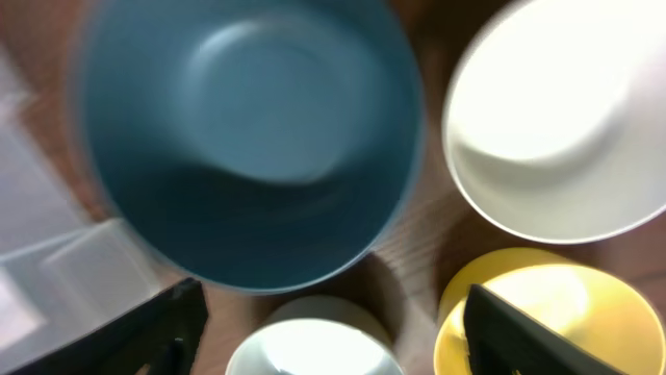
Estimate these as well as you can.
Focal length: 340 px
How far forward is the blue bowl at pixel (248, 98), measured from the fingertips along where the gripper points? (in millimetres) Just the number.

144

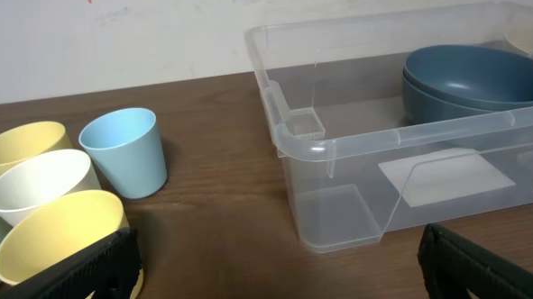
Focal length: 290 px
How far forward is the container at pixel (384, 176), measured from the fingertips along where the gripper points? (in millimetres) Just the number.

106

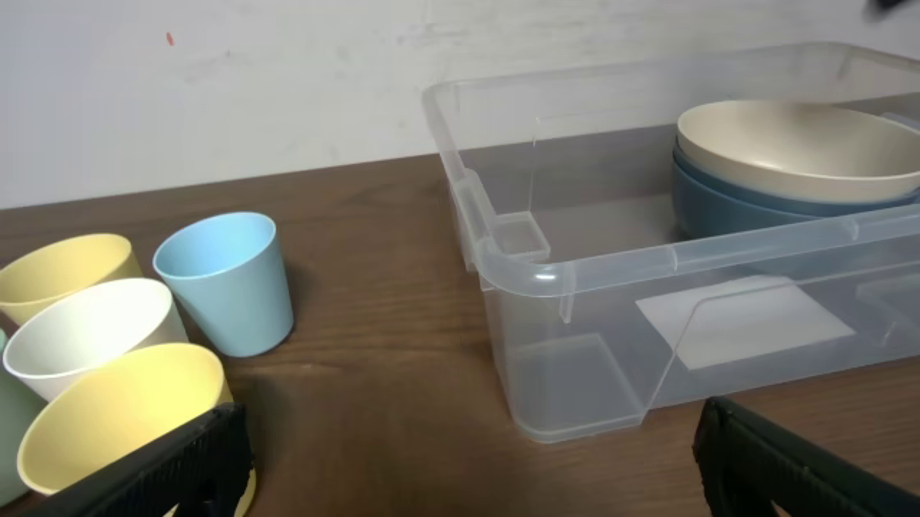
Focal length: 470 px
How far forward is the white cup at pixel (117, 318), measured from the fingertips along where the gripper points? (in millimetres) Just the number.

167

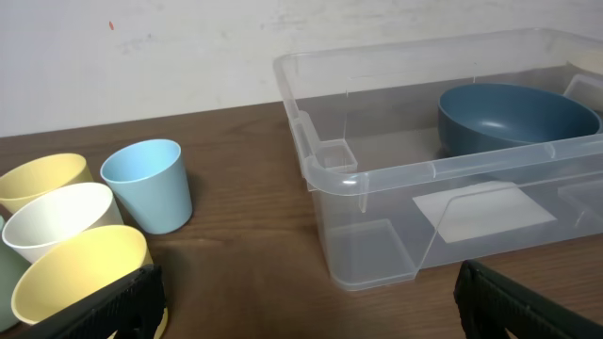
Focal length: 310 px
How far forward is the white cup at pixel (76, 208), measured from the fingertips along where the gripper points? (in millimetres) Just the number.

167

